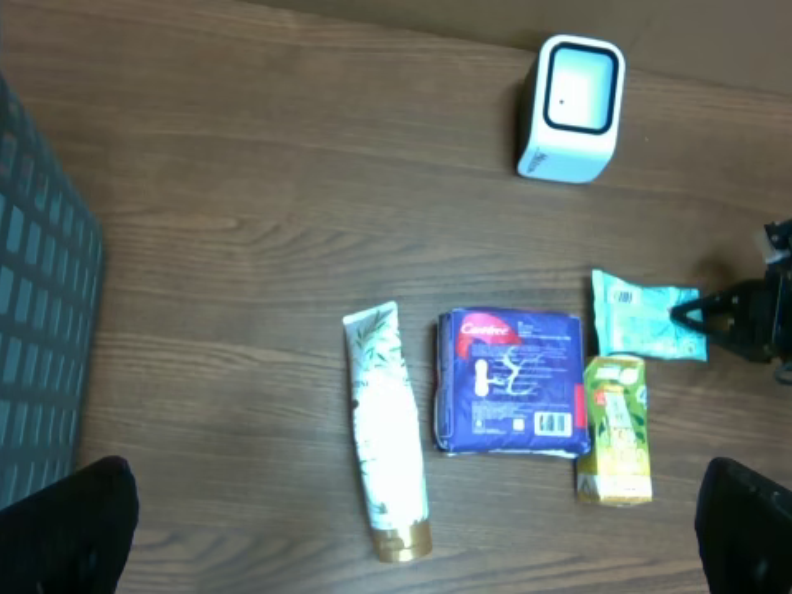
the tissue pack at pixel x=510, y=393 left/right of gripper: right
the tube distance to camera: 0.448 meters
the tube horizontal offset from tool tip: left 0.023 meters
axial distance tip to the tissue pack at pixel x=510, y=393: 0.304 meters
